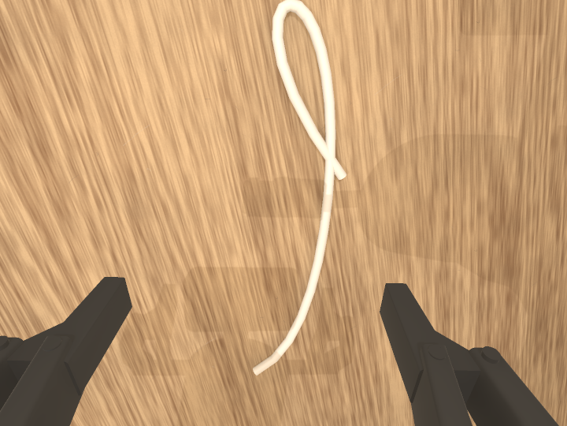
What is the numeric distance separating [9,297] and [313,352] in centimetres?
22.3

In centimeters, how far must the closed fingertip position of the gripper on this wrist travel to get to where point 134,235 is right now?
13.3

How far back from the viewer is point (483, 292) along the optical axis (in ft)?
0.902

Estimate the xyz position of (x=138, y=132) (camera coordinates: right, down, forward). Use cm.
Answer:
(-8.9, -4.9, 20.2)

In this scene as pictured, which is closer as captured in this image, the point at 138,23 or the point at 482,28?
the point at 138,23

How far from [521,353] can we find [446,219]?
165 millimetres

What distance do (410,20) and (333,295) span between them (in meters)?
0.195

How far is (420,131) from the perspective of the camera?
0.225 metres

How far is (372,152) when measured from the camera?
0.225 metres

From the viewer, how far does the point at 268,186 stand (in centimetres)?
22.3

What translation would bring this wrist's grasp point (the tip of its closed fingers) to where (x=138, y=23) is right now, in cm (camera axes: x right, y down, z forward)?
(-7.1, -13.7, 6.0)

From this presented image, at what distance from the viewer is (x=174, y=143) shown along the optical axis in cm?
20.7

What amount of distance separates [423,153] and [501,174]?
66mm

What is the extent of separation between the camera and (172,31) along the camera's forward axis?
0.616 ft

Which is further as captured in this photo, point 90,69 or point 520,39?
point 520,39

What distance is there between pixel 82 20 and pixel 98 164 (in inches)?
3.13

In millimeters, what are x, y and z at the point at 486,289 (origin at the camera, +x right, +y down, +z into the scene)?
(169, 63, 274)

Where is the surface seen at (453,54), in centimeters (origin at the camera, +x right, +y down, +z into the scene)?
(10.9, -10.2, 21.2)

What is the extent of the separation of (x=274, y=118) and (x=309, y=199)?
0.060m

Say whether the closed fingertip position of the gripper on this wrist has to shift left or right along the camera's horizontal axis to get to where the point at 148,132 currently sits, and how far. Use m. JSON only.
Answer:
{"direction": "left", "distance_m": 0.073}

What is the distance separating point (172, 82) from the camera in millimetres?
196

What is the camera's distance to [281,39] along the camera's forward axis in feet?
0.625

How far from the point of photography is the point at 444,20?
20.5 cm
